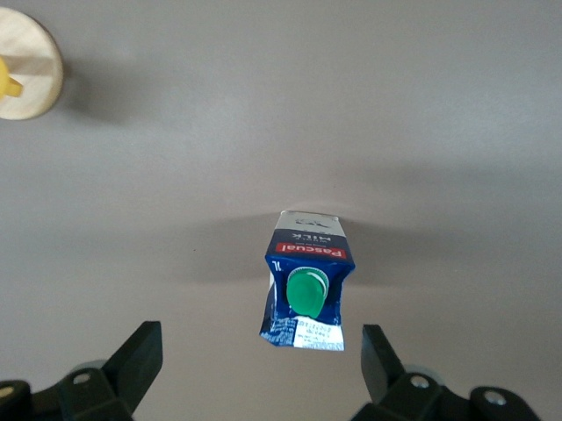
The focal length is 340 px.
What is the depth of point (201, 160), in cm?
44.5
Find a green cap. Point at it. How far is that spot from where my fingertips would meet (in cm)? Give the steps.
Where the fingertips would meet: pixel (262, 342), depth ≈ 16.4 cm
Green cap: pixel (307, 282), depth ≈ 25.1 cm
Ahead = object depth − fingertip depth = 25.1 − 16.4 = 8.7 cm
Right of the fingertips ≈ 2.8 cm
Down from the fingertips ≈ -1.2 cm
Total distance = √(ahead² + right² + down²) = √(8.7² + 2.8² + (-1.2)²) = 9.2 cm
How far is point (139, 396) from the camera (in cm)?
12.7
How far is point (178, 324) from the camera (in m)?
0.492
